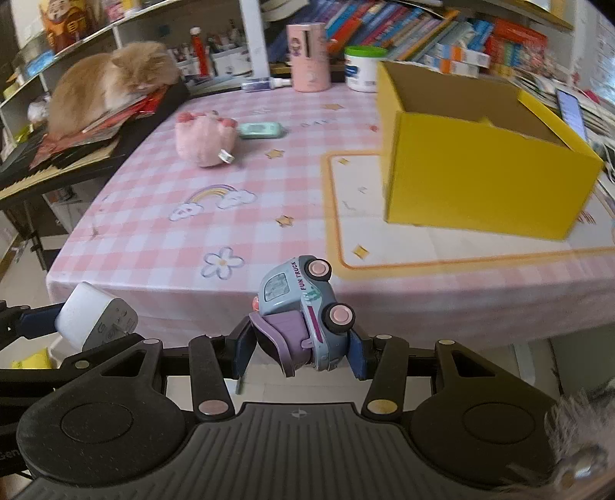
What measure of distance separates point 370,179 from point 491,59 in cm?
74.1

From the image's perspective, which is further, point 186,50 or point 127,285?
point 186,50

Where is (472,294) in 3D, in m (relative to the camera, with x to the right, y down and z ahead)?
(0.163, 0.035, 0.229)

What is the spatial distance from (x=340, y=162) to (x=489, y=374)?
342 millimetres

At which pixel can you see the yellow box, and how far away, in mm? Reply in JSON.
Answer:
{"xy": [481, 181], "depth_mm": 220}

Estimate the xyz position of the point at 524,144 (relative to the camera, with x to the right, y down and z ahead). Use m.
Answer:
(0.199, -0.097, 0.177)

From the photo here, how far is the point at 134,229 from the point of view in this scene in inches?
12.74

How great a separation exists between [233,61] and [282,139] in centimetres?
55.1

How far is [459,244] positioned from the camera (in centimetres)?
25.9

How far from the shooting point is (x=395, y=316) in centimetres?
25.2

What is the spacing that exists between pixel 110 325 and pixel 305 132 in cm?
40.4

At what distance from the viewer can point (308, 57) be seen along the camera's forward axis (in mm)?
514

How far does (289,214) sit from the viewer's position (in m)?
0.307

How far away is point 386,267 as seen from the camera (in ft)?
0.820

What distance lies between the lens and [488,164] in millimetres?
204

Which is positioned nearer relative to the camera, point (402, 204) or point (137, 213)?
point (402, 204)

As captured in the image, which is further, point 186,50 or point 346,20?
point 186,50

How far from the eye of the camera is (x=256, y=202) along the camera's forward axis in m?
0.327
